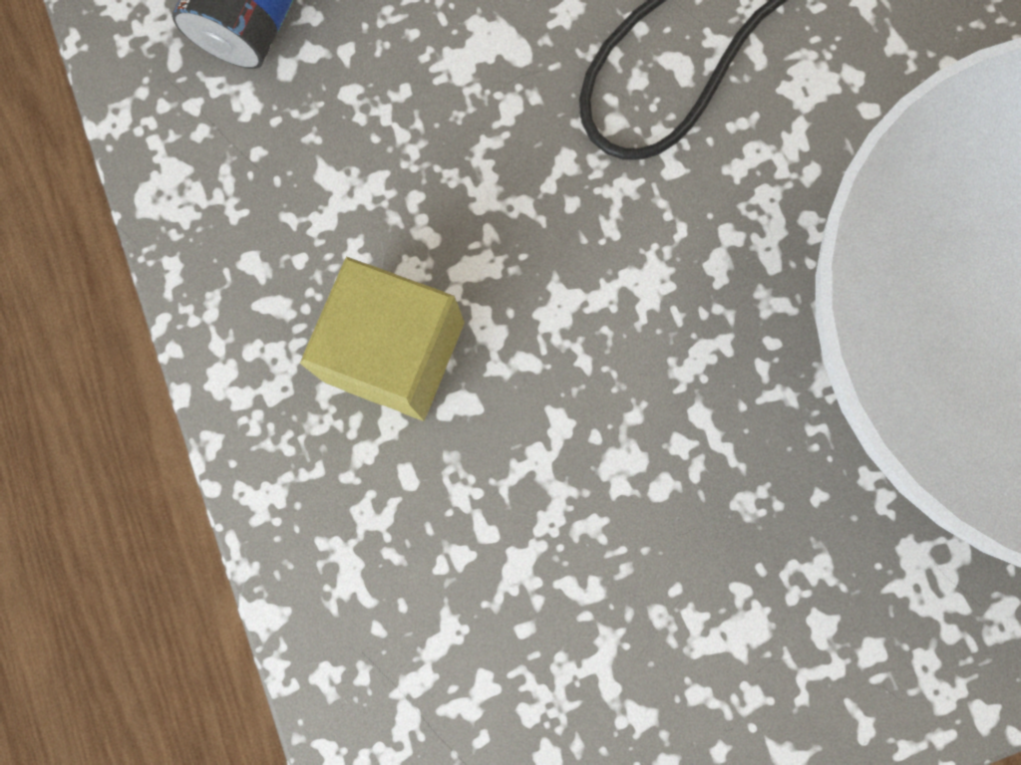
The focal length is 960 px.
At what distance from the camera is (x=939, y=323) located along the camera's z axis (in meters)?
0.314

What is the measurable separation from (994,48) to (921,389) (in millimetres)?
105

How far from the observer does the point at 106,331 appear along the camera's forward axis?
122.9 centimetres

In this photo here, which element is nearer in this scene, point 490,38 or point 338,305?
point 338,305

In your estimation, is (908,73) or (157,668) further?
(157,668)

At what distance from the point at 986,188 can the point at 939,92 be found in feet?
0.173

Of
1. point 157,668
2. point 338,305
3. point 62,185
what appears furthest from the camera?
point 62,185

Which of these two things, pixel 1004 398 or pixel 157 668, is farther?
pixel 157 668

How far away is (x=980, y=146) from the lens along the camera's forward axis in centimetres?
30.4

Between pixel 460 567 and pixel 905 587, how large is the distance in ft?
0.465

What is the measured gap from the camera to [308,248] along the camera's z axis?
33.3 cm

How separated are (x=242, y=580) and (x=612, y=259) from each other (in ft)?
0.535

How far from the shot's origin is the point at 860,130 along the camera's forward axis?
33.2 cm

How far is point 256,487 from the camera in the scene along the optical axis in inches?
12.53

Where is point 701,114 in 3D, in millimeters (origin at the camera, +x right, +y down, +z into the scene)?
(66, -93, 333)

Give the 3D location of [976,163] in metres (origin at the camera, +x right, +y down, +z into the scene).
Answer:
(0.150, -0.070, 0.308)

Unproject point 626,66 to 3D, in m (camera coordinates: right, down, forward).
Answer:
(0.041, -0.113, 0.341)

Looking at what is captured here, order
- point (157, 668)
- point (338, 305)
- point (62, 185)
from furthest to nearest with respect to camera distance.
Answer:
point (62, 185)
point (157, 668)
point (338, 305)

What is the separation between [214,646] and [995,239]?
104.3cm

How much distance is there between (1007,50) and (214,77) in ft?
0.852

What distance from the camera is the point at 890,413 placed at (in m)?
0.301

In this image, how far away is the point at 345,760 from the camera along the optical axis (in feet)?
0.987

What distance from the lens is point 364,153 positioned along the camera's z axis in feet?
1.112
